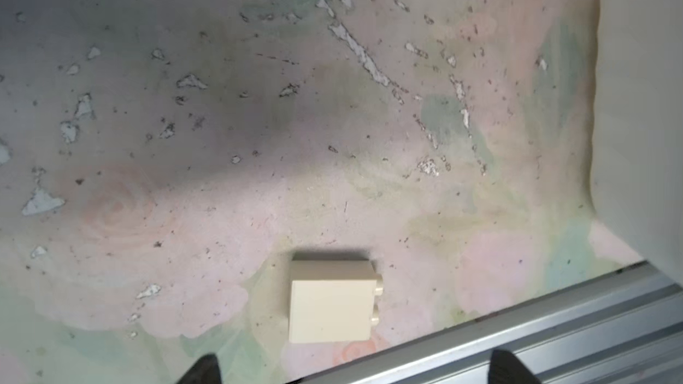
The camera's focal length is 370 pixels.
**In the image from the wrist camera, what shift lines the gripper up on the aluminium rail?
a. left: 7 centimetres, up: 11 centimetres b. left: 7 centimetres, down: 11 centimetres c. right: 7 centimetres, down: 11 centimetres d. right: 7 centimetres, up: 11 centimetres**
c

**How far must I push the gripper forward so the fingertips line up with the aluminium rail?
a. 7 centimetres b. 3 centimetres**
a

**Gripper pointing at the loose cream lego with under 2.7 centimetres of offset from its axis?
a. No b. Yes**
a

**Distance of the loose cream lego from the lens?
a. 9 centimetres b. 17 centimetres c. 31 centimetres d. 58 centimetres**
b

